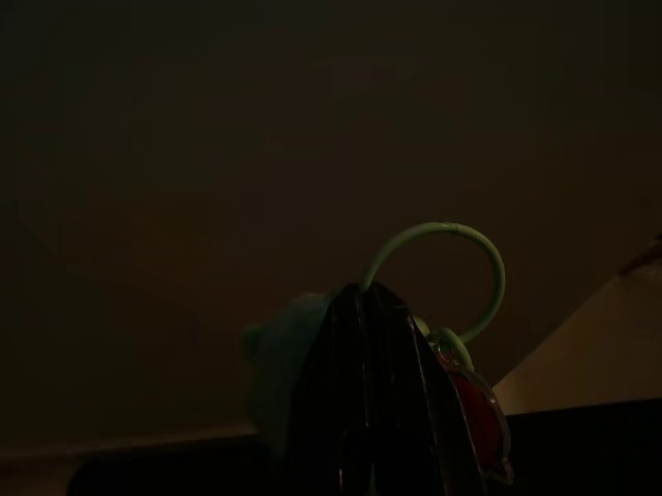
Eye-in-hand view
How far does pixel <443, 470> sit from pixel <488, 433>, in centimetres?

About 3.5 centimetres apart.

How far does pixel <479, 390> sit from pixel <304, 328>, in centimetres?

About 4.5 centimetres apart.

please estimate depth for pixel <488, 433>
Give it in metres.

0.096 metres, roughly.

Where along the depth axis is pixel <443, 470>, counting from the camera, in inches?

2.7 inches or so.

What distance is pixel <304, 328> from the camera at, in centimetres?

That's 10.6 centimetres.

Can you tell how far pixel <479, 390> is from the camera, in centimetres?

The depth is 10.0 centimetres.

